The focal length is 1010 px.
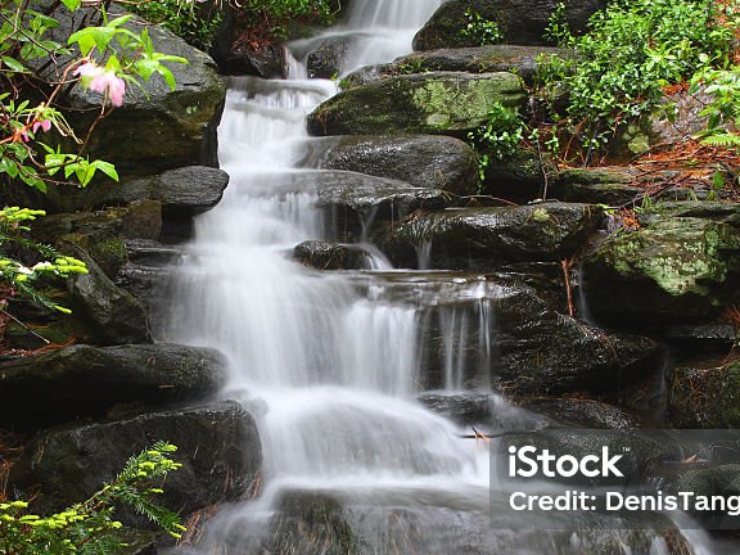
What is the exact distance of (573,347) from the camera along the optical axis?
6.30m

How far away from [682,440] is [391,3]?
7877mm

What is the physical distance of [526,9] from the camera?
10.4m

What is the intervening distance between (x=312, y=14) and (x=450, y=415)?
7.30 metres

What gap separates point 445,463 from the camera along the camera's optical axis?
5.56m

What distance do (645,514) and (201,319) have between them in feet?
9.41

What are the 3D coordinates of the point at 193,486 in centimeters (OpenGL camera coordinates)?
(-86, -102, -485)

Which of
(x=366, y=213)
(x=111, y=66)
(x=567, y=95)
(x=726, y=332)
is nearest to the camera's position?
(x=111, y=66)

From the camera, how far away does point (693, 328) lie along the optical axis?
249 inches

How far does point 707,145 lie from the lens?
801 cm

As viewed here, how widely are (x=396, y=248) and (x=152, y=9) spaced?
3.49 m

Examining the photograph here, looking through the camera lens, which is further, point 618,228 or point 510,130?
point 510,130

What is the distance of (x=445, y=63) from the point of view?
374 inches

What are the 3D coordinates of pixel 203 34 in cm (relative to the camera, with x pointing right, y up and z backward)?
(-164, 240, -1006)

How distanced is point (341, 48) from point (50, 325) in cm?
669

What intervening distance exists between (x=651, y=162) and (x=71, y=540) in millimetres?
6311

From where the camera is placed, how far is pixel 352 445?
18.1ft

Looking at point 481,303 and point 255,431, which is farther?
point 481,303

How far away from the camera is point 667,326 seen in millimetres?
6400

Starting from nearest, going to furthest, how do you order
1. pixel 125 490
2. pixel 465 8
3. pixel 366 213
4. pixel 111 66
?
pixel 111 66
pixel 125 490
pixel 366 213
pixel 465 8

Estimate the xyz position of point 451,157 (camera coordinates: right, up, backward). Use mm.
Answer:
(642, 944, -8002)

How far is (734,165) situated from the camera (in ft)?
25.4

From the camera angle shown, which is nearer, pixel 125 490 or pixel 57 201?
pixel 125 490
